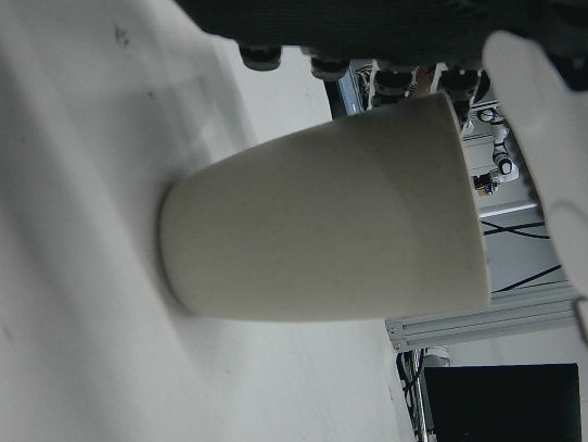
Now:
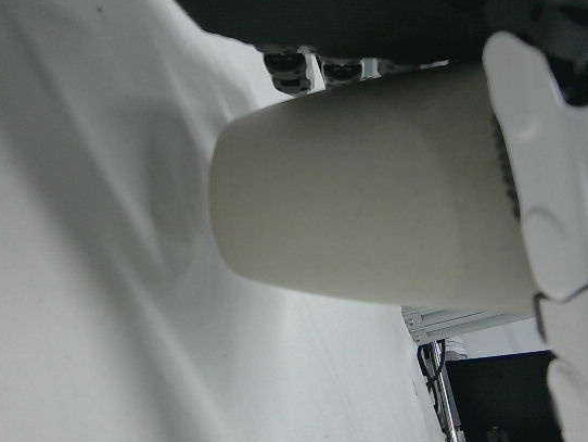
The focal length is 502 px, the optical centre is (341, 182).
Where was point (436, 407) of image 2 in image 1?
[411, 411]
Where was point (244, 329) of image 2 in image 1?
[243, 348]
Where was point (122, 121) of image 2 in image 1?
[162, 184]
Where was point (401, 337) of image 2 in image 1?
[382, 345]
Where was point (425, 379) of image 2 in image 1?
[403, 384]
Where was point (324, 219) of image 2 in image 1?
[314, 286]
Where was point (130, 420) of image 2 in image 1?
[158, 424]
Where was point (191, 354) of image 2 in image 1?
[202, 371]
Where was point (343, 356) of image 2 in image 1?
[324, 366]
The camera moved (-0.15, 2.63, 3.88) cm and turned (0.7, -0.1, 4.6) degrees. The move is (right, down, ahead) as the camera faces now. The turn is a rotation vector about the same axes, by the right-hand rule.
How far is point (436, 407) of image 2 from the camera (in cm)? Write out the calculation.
Match in image 1: (411, 411)
Lens distortion: small
Without the rotation = (411, 411) rotated by (-0.7, 0.1, -4.6) degrees = (431, 412)
Parallax in x = 431 - 436 = -5 px, too small to triangulate
Depth ≈ 81.7 cm
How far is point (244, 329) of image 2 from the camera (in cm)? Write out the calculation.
Match in image 1: (243, 348)
Lens distortion: small
Without the rotation = (243, 348) rotated by (-0.7, 0.1, -4.6) degrees = (257, 362)
Parallax in y = 362 - 329 = 33 px
Pixels from centre = 362 - 182 = 180 px
Depth = (focal length · move down - pixels from centre · move ahead) / parallax = (502 · 2.63 - 180 · 3.88) / 33 = (1320.26 - 698.4) / 33 = 621.86 / 33 = 18.8 cm
